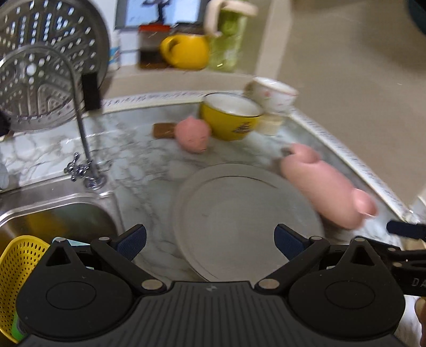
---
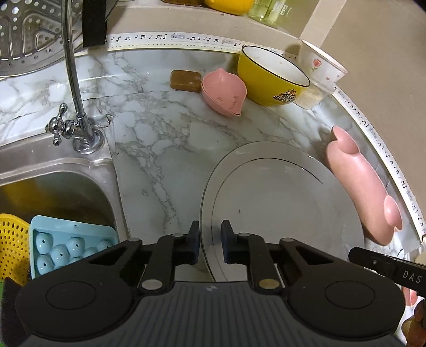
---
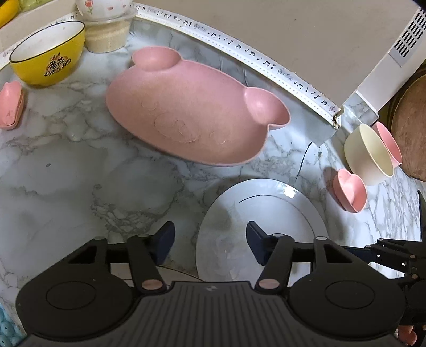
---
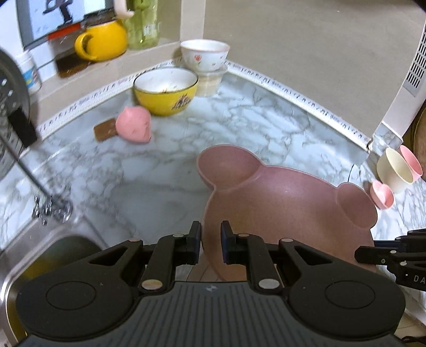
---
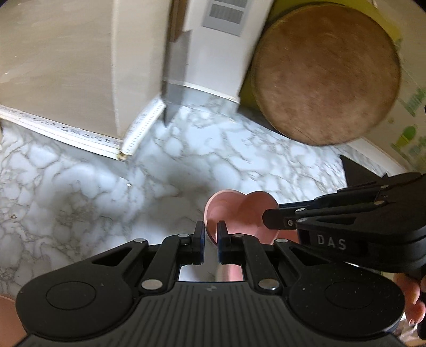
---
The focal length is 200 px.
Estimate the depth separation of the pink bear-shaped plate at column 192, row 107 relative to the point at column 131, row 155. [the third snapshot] Something like 2.0 inches.
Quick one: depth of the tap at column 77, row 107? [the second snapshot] Approximately 6.6 inches.
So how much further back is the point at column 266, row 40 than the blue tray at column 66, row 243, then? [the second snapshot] About 4.3 inches.
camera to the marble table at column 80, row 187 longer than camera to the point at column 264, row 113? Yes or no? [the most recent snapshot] No.
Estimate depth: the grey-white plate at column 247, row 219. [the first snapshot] It's about 11.2 inches away.
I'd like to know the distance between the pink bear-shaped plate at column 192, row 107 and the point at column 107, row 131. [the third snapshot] About 4.5 inches.
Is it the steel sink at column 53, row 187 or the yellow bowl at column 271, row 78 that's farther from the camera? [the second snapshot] My answer is the yellow bowl.
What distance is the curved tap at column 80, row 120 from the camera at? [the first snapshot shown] Somewhere near 8.9 inches.
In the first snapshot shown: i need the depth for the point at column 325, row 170 Roughly 15.1 inches from the viewpoint.
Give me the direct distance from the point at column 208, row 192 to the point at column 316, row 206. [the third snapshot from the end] Approximately 5.8 inches.
